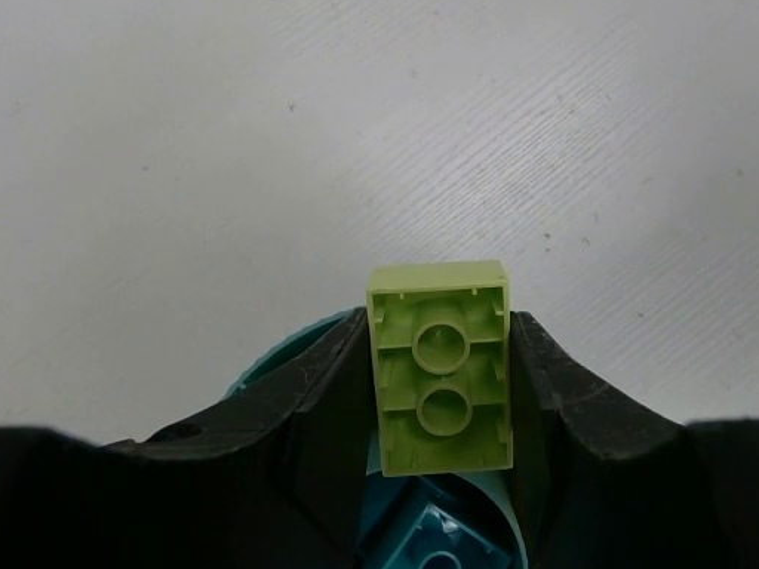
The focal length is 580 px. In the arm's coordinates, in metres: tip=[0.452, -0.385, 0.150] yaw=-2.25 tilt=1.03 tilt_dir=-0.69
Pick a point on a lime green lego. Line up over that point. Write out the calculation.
Lime green lego: pixel (439, 368)
Where the gripper would land: (441, 323)
Gap right in the picture ≈ 0.000 m
Gap up in the picture ≈ -0.011 m
Picture right, in the arm's axes = (cos(yaw), sin(yaw)) = (cos(-2.25), sin(-2.25)) = (-0.628, -0.778)
Picture up, in the arm's axes = (-sin(yaw), cos(yaw)) = (0.778, -0.628)
Move = gap right × picture right + gap up × picture up = 0.000 × (-0.628, -0.778) + (-0.011) × (0.778, -0.628) = (-0.009, 0.007) m
Target = tip + move = (0.452, -0.385) + (-0.009, 0.007) = (0.443, -0.378) m
Distance to move = √((-0.009)² + 0.007²) = 0.011 m
Lined up to begin with (within 0.02 m)? 0.011 < 0.02, so yes
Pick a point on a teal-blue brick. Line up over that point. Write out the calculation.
Teal-blue brick: pixel (435, 566)
Where the gripper would land: (441, 323)
Gap right in the picture ≈ -0.002 m
Gap up in the picture ≈ -0.070 m
Picture right, in the arm's axes = (cos(yaw), sin(yaw)) = (cos(-2.25), sin(-2.25)) = (-0.628, -0.778)
Picture up, in the arm's axes = (-sin(yaw), cos(yaw)) = (0.778, -0.628)
Move = gap right × picture right + gap up × picture up = -0.002 × (-0.628, -0.778) + (-0.070) × (0.778, -0.628) = (-0.053, 0.046) m
Target = tip + move = (0.452, -0.385) + (-0.053, 0.046) = (0.399, -0.339) m
Distance to move = √((-0.053)² + 0.046²) = 0.070 m
Lined up to begin with (within 0.02 m)? 0.070 ≥ 0.02, so no
